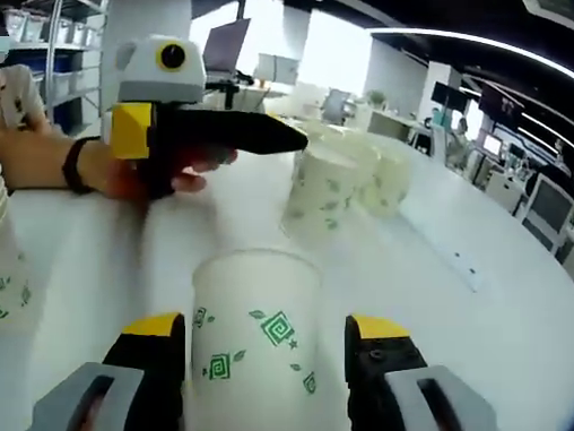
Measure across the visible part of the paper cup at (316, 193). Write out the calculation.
Actual size ≈ 5.6 cm
Endpoints: (293, 184), (347, 206)
Size in the image = sqrt((347 - 293)^2 + (206 - 184)^2) = 58 px
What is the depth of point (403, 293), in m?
0.185
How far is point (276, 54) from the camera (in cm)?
397.0
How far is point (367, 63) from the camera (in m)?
4.418
